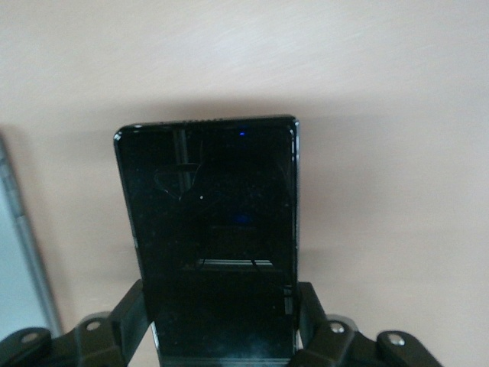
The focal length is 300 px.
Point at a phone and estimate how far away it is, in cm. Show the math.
Location: (209, 186)
Edge pixels: (134, 240), (296, 240)
Apparent size = 296 − 134 = 162 px
Actual size ≈ 6.5 cm
Distance from the camera = focal length × actual size / apparent size = 300 × 6.5 / 162 = 12.0 cm
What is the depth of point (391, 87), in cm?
14.6
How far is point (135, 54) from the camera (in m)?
0.145
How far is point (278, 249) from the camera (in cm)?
11.7
